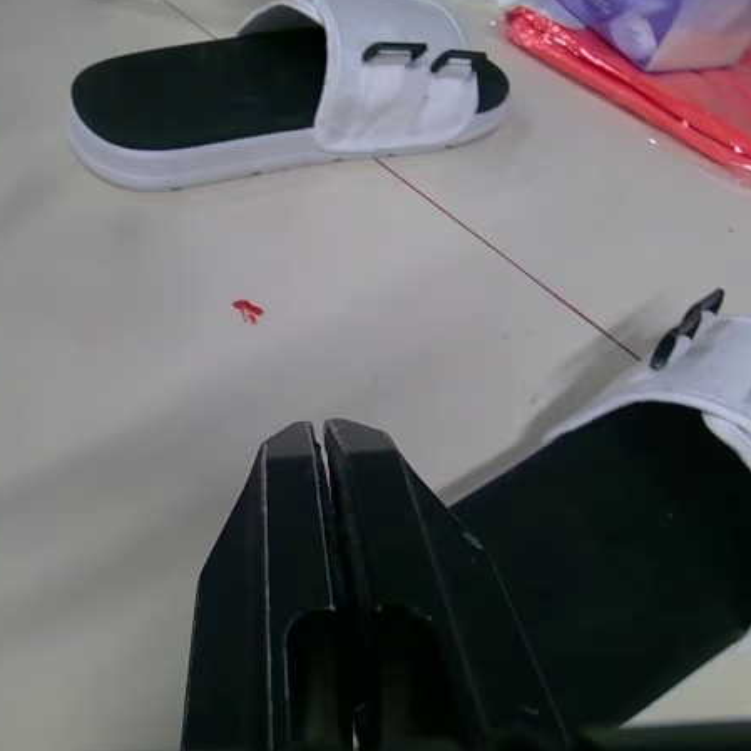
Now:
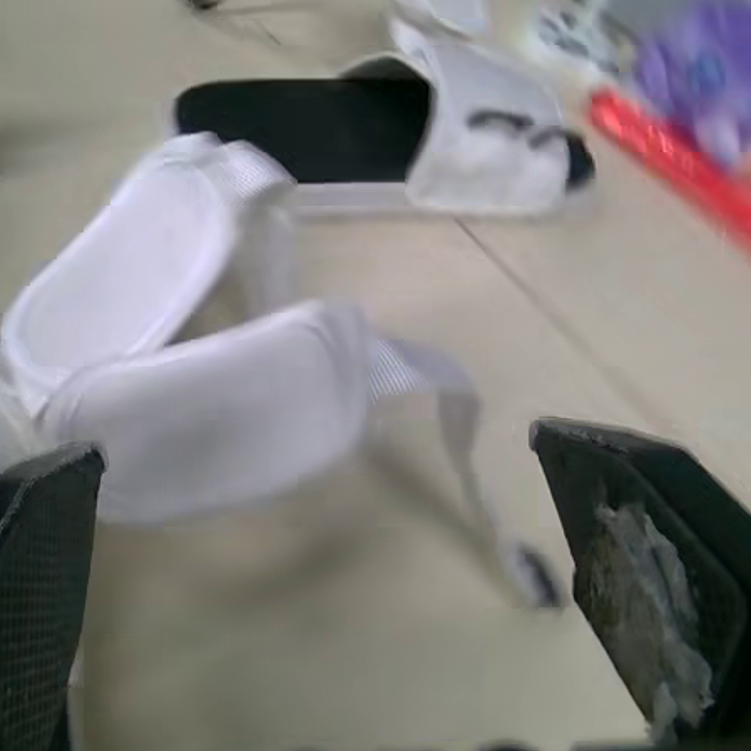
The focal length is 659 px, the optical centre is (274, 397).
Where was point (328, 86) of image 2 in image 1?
[231, 46]
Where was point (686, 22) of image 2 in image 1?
out of view
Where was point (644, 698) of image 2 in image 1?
on the gripper
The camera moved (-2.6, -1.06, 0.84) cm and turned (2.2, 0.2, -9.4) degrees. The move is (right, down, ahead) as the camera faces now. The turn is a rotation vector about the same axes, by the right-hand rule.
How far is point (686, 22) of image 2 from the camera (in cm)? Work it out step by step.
Match in image 1: out of view, so can't triangulate
Depth ≈ 47.4 cm
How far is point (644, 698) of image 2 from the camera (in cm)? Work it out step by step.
Match in image 1: it moves with the camera, so can't triangulate
Depth ≈ 7.5 cm
